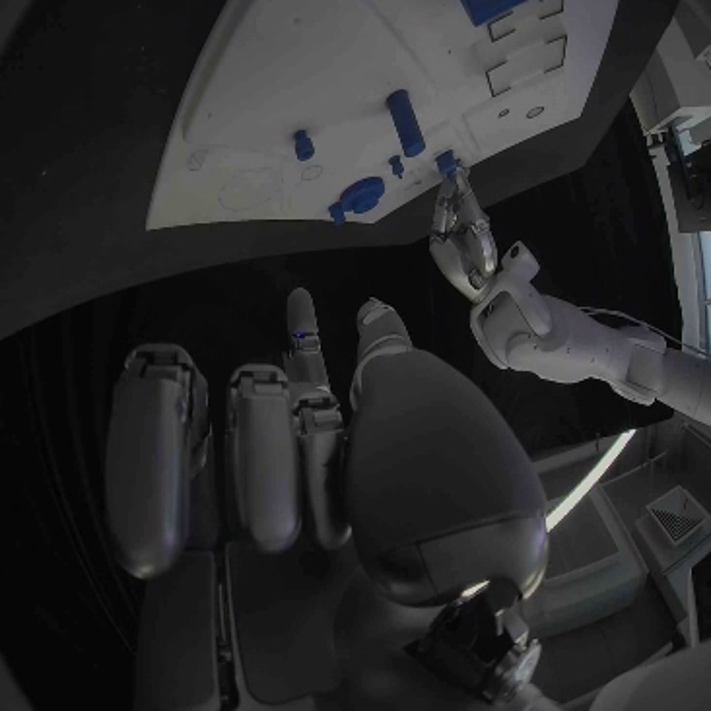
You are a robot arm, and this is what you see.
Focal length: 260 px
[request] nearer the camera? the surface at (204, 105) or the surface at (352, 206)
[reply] the surface at (204, 105)
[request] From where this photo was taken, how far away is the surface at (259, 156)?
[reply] approx. 179 mm
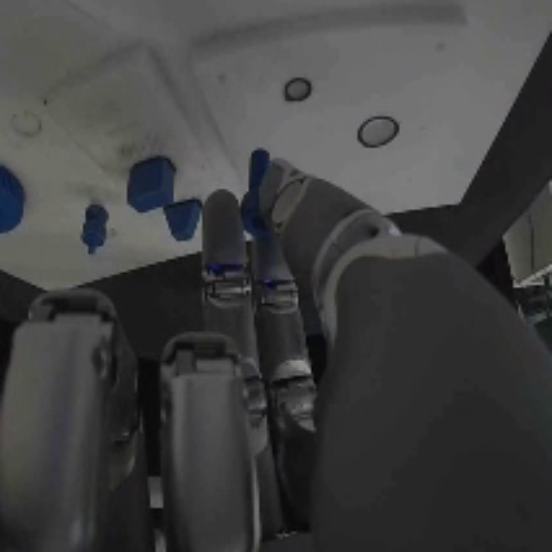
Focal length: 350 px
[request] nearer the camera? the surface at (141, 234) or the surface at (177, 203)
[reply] the surface at (177, 203)
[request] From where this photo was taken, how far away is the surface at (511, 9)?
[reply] approx. 112 mm
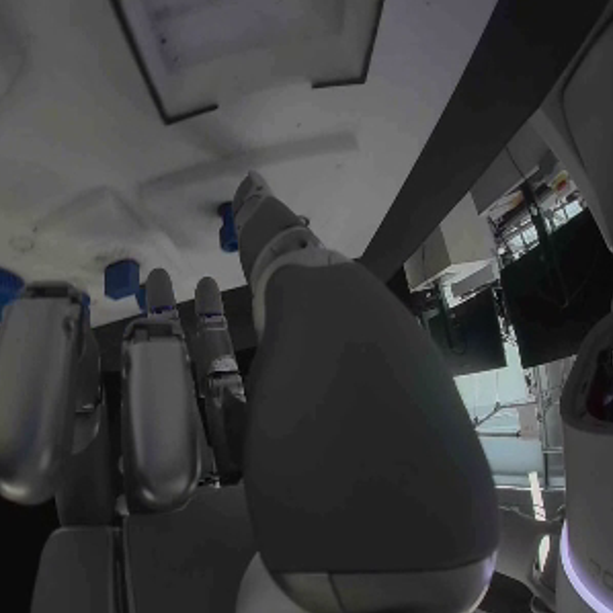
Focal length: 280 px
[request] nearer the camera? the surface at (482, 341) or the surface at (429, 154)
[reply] the surface at (429, 154)
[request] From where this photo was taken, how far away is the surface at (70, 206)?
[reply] approx. 100 mm
